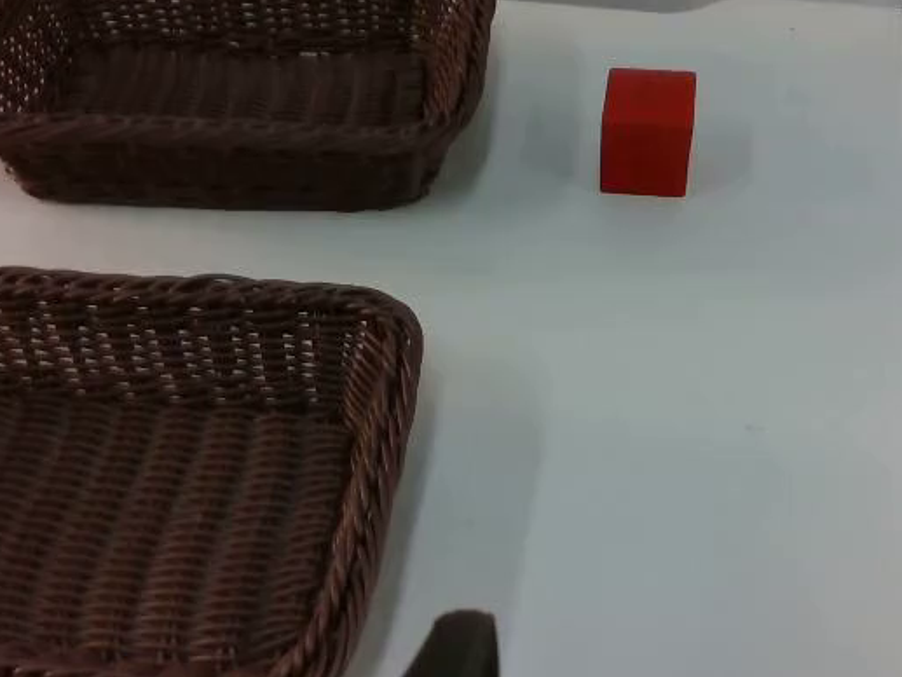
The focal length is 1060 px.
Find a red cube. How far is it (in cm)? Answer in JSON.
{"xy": [649, 128], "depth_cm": 56.3}
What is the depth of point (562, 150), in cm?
62.8
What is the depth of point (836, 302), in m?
0.541
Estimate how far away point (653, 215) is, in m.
0.588
